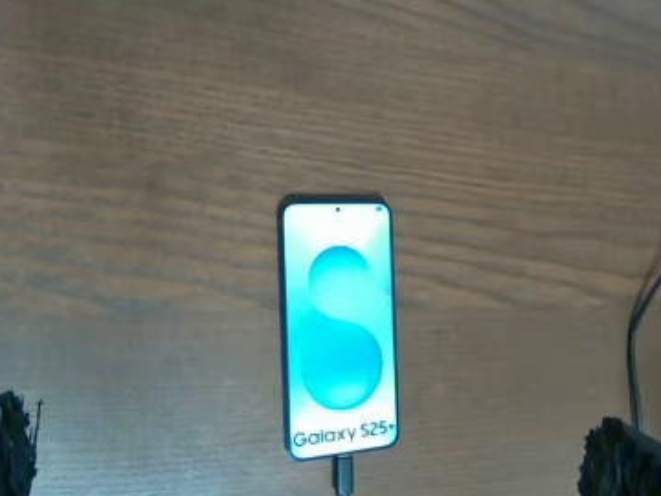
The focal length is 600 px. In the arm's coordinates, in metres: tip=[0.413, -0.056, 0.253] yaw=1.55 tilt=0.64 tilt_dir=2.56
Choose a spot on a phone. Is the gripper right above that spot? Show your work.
Phone: at (340, 362)
Where the gripper would land: (130, 335)
Offset right in the picture ≈ 0.125 m
Offset up in the picture ≈ -0.017 m
Picture right, in the arm's axes = (cos(yaw), sin(yaw)) = (cos(1.55), sin(1.55)) = (0.021, 1.000)
Picture up, in the arm's axes = (-sin(yaw), cos(yaw)) = (-1.000, 0.021)
Move = offset right · picture right + offset up · picture up = 0.125 · (0.021, 1.000) + (-0.017) · (-1.000, 0.021) = (0.020, 0.125) m
New position = tip + move = (0.413, -0.056) + (0.020, 0.125) = (0.433, 0.069) m
Length of the move = √(0.020² + 0.125²) = 0.127 m
Lined up (within 0.02 m)? 0.127 ≥ 0.02, so no
